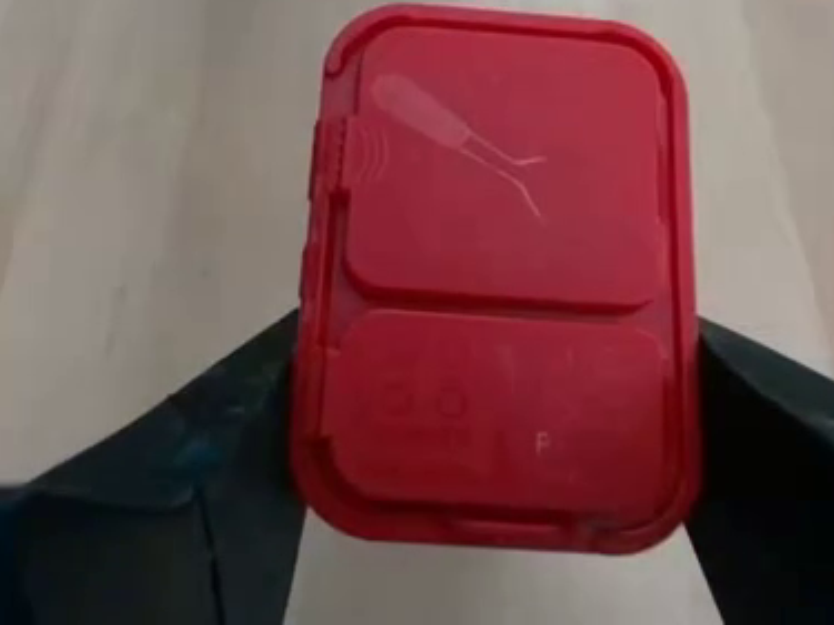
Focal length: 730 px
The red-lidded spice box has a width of 1.8 inches.
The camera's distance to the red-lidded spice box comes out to 3.2 inches.
